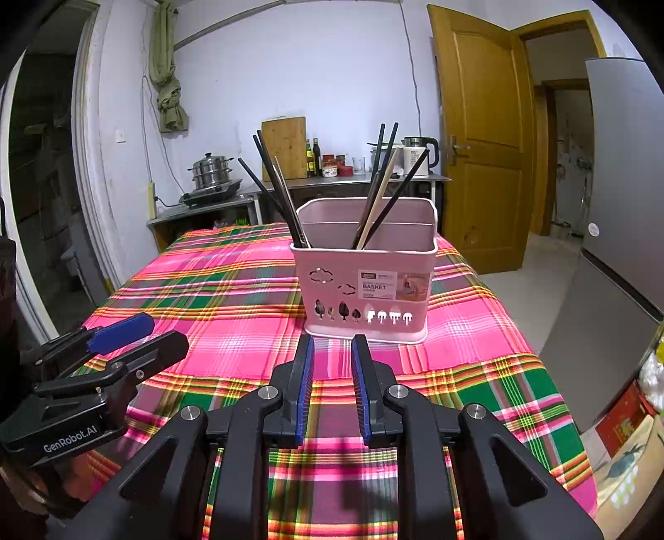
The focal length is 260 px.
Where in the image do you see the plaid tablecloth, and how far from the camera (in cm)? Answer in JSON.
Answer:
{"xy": [233, 291], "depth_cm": 40.5}

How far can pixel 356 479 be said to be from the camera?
0.472 ft

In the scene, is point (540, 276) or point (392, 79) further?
point (540, 276)

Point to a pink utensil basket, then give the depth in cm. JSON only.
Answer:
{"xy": [365, 283], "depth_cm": 25.0}

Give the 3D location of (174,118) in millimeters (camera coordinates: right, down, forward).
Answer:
(-1099, -1132, 1292)

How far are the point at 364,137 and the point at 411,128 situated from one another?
34.8 centimetres

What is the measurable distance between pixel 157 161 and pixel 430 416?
188.1 cm

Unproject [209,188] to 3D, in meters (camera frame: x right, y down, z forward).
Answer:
(-0.695, -0.523, 1.304)

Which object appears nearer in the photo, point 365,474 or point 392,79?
point 365,474

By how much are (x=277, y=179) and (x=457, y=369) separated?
0.264 m

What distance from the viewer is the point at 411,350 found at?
0.258 meters

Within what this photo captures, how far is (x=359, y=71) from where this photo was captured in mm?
1317

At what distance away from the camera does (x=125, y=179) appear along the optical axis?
3.361ft

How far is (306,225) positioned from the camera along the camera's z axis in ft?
0.926

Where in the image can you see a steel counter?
(365, 179)

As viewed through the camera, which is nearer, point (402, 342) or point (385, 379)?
point (385, 379)

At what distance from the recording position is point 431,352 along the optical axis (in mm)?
248

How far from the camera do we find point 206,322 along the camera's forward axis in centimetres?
33.4

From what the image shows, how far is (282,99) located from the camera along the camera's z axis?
4.621 feet

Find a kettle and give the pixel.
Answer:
[417,156]

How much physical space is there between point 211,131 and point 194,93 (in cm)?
36.8
